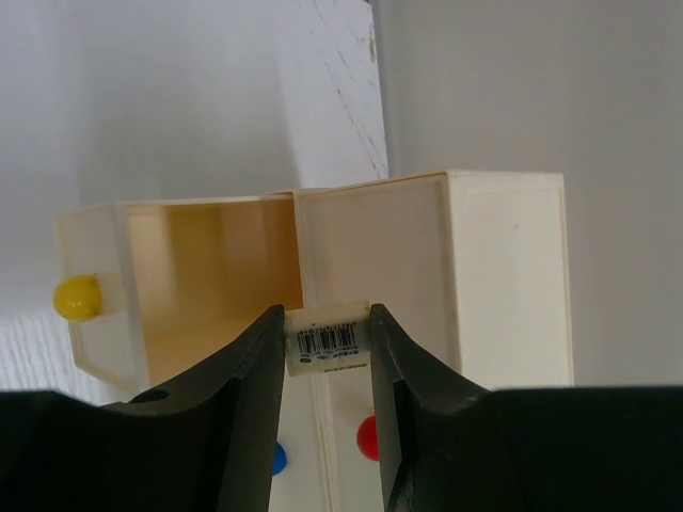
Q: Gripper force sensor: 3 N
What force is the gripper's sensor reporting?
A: The gripper's force sensor reports 3 N.
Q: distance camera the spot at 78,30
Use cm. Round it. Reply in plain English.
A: The spot at 78,30 has a depth from the camera of 27 cm.
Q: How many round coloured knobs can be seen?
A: Three knobs.
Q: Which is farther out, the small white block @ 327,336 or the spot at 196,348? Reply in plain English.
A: Measured from the camera, the farther of the small white block @ 327,336 and the spot at 196,348 is the spot at 196,348.
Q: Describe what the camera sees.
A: A black two-fingered gripper holds a small pale block with a barcode-like pattern of dark stripes. Beneath it are white drawers with round coloured knobs, and one drawer is pulled open, showing a bare, tan interior. The surroundings are plain pale grey and white surfaces.
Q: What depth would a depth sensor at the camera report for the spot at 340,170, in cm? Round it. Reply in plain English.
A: Seen from the camera, the spot at 340,170 lies at a depth of 47 cm.
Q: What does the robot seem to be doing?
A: It seems to be putting a small striped block into an open drawer, or taking it out.
